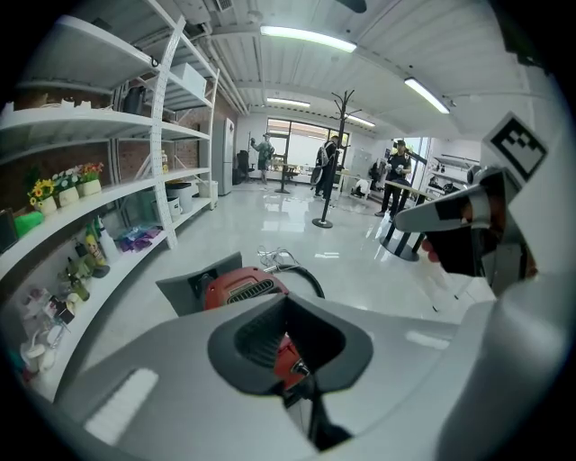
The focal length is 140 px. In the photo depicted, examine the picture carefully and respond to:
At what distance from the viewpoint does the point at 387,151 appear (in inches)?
175.16

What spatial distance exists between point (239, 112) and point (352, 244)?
5349 mm

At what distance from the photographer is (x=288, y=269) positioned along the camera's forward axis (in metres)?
0.914

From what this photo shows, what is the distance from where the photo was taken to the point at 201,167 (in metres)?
2.125

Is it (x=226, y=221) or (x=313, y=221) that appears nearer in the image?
(x=226, y=221)

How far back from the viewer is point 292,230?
1490 millimetres

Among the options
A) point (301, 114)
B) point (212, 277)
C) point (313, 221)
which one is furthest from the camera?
point (301, 114)

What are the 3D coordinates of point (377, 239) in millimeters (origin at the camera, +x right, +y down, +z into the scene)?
(1126, 98, 1528)

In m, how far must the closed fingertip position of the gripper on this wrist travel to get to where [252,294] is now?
0.162

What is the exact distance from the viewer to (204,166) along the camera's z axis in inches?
83.49

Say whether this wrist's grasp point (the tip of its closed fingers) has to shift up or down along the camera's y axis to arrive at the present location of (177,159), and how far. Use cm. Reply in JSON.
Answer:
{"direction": "up", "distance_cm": 101.3}

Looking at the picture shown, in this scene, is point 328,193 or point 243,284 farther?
point 328,193

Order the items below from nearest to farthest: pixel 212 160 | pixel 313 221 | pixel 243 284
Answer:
1. pixel 243 284
2. pixel 313 221
3. pixel 212 160

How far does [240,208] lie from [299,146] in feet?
13.369

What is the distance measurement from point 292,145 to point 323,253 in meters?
4.841

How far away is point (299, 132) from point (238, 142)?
226.8 cm

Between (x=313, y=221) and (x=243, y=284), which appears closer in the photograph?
(x=243, y=284)

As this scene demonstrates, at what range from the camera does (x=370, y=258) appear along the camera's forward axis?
1150 mm

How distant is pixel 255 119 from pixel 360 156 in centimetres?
417.2

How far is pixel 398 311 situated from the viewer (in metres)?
0.657

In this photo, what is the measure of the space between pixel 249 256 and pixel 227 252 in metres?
0.183

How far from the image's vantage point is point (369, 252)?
1.253 meters

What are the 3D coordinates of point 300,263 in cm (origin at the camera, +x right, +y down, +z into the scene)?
(9.2, 23.4, 99.9)

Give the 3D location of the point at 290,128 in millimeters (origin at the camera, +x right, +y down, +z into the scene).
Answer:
(87, -3788, 4251)

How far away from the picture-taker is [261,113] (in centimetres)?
387.1

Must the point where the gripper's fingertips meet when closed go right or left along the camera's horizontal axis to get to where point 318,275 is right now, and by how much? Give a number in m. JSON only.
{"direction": "right", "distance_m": 0.201}

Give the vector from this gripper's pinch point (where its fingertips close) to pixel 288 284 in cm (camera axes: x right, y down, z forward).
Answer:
(-0.4, 27.2, 69.3)
